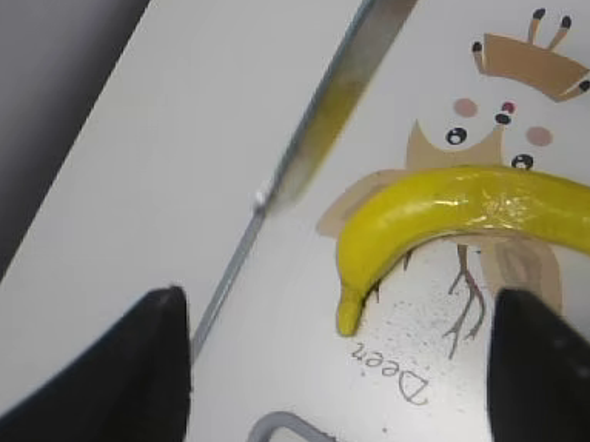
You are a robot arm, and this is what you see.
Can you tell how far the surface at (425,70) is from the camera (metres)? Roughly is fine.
0.43 metres
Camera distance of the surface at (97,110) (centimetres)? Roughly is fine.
51 centimetres
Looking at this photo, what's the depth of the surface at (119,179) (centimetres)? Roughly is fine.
49 centimetres
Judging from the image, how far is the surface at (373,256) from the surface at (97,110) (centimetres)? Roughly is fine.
23 centimetres
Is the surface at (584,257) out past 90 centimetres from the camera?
No
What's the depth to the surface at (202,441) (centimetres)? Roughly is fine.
44 centimetres
